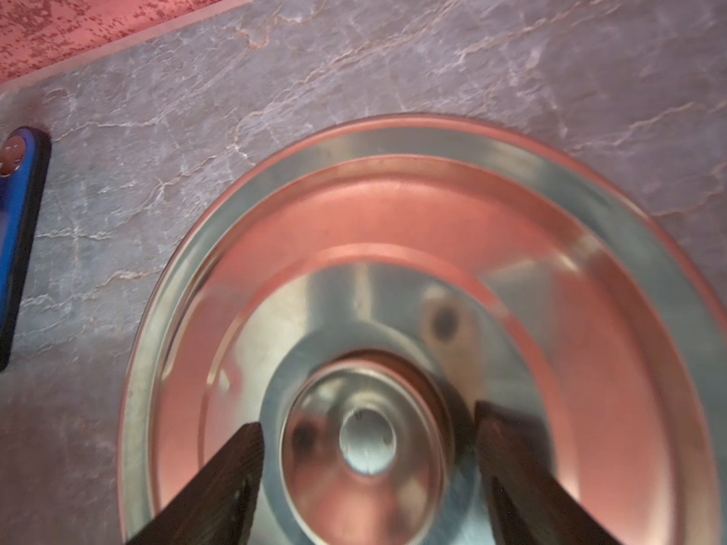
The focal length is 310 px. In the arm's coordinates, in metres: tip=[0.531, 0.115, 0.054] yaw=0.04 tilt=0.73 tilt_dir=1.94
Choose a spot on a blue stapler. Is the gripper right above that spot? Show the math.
Blue stapler: at (22, 171)
Spot straight below the gripper: (375, 432)
Error right in the picture: about -0.247 m
Error up in the picture: about 0.130 m
Picture right, in the arm's axes = (cos(yaw), sin(yaw)) = (cos(0.04), sin(0.04)) = (0.999, 0.040)
Picture up, in the arm's axes = (-sin(yaw), cos(yaw)) = (-0.040, 0.999)
Move = error right * picture right + error up * picture up = -0.247 * (0.999, 0.040) + 0.130 * (-0.040, 0.999) = (-0.252, 0.120) m
New position = tip + move = (0.531, 0.115) + (-0.252, 0.120) = (0.279, 0.235) m
Length of the move = sqrt((-0.252)^2 + 0.120^2) = 0.279 m
Lined up (within 0.02 m)? 0.279 >= 0.02, so no
